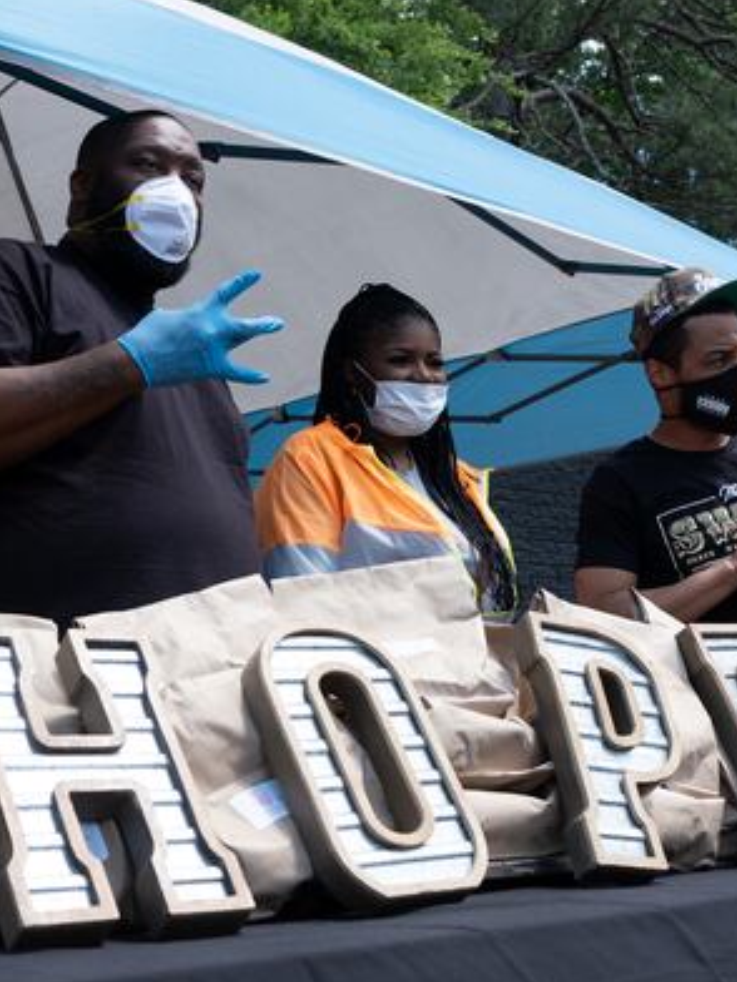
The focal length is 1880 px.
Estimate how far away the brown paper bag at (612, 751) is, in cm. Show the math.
Edge pixels: (596, 611), (659, 872)
Actual span ≈ 28.8 cm
Span in pixels = √((659 − 596)² + (872 − 611)²) = 268 px
Depth = focal length × actual span ÷ span in pixels = 1880 × 28.8 ÷ 268 = 202.0 cm
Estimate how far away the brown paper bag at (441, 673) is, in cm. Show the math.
Edge pixels: (319, 575), (557, 861)
Actual span ≈ 37.5 cm
Span in pixels = √((557 − 319)² + (861 − 575)²) = 372 px
Depth = focal length × actual span ÷ span in pixels = 1880 × 37.5 ÷ 372 = 189.5 cm
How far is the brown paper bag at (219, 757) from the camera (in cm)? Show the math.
Edge pixels: (103, 613), (284, 900)
Actual span ≈ 29.7 cm
Span in pixels = √((284 − 103)² + (900 − 613)²) = 339 px
Depth = focal length × actual span ÷ span in pixels = 1880 × 29.7 ÷ 339 = 164.7 cm
